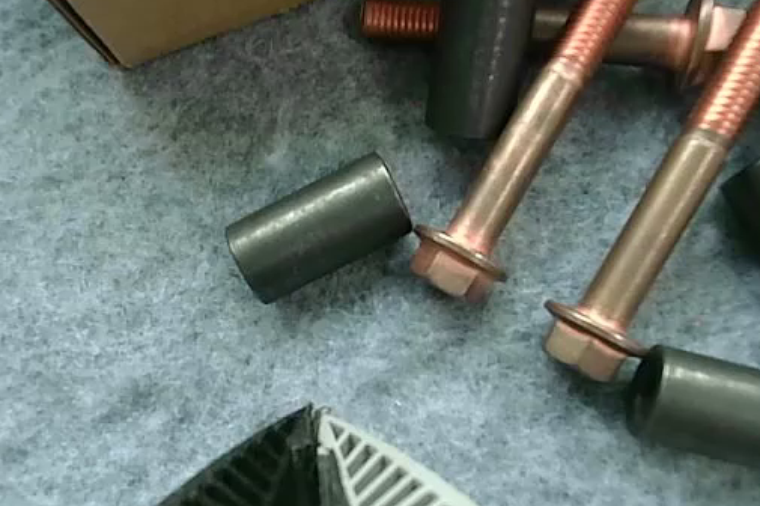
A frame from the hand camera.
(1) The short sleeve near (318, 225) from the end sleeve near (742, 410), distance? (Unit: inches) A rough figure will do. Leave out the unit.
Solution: 3
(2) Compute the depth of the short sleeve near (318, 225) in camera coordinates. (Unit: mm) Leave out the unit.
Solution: 130
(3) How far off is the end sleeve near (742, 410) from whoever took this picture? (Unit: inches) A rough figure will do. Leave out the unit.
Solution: 5
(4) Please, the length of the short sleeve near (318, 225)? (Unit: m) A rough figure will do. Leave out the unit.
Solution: 0.03
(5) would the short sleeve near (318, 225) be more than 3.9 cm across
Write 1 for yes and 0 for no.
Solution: 0
